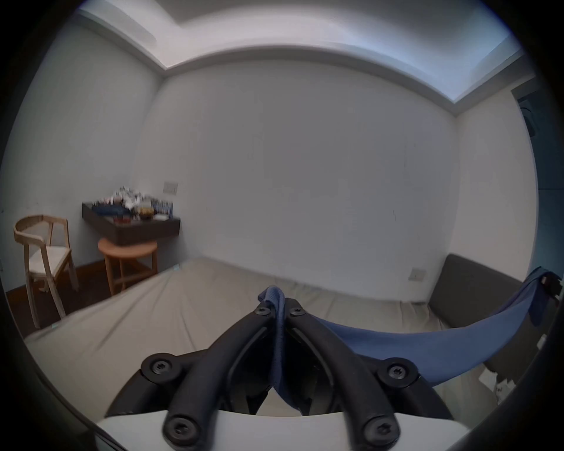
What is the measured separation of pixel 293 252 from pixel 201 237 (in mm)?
733

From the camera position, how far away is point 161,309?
543mm

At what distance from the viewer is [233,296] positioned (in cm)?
83.3

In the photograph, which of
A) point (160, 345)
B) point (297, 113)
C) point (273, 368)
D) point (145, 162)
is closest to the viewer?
point (273, 368)

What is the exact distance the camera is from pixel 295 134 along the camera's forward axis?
1.058 metres

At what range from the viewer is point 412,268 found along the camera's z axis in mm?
1036

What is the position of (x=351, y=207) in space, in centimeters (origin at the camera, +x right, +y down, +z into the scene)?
(46.3, -12.5, 106.3)

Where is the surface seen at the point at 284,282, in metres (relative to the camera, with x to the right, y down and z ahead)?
(0.013, 0.392, 1.129)

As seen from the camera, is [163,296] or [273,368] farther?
[163,296]

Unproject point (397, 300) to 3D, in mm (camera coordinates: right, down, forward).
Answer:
(951, 614, 1077)

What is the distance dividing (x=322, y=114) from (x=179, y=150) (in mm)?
1208

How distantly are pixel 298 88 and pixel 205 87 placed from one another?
88.8 cm

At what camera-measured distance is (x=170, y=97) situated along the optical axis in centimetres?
115.8

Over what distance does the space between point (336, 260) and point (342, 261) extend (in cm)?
4.2

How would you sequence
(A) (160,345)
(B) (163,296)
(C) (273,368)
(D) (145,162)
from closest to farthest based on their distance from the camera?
(C) (273,368) → (A) (160,345) → (B) (163,296) → (D) (145,162)

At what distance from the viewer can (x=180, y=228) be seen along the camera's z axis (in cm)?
126.3

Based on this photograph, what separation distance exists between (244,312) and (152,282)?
52.8cm

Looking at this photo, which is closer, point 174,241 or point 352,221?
point 352,221

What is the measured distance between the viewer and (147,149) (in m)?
1.244

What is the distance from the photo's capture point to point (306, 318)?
0.262 ft

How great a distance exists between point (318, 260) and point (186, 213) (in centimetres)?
109.9

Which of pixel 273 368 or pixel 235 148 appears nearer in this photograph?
pixel 273 368

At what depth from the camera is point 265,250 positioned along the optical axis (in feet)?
3.852
